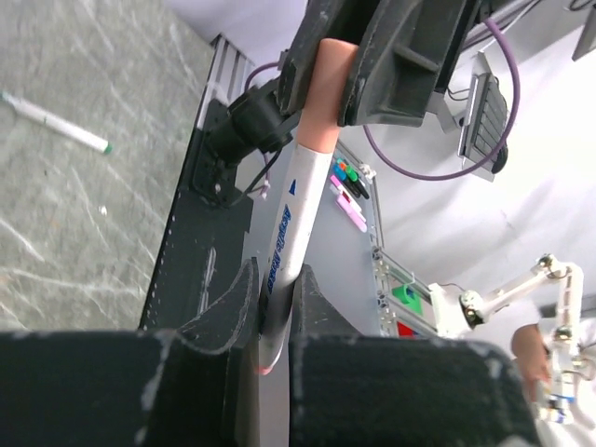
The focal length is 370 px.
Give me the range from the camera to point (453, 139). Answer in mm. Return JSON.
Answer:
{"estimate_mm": 1051}
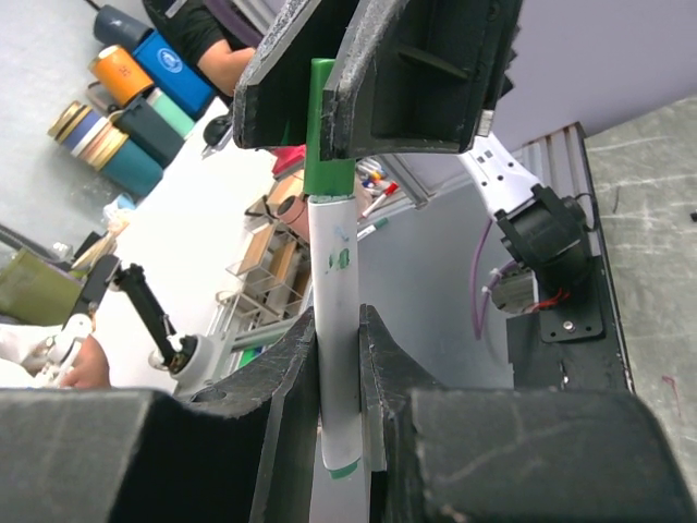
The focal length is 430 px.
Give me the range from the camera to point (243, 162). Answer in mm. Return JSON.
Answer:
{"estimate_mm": 3021}
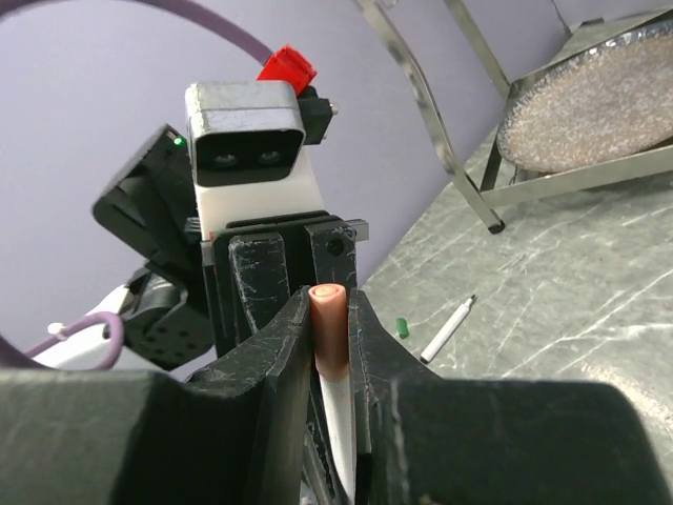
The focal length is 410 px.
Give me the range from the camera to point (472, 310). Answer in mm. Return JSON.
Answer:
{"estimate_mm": 536}
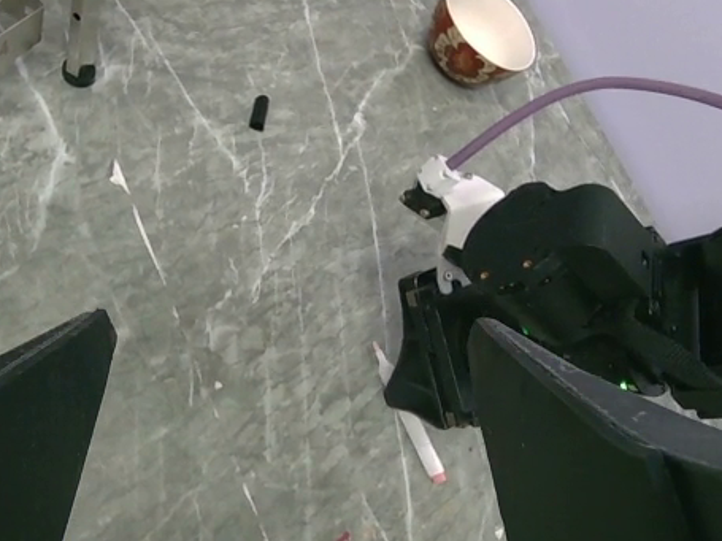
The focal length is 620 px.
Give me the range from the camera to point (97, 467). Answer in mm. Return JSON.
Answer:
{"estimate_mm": 351}
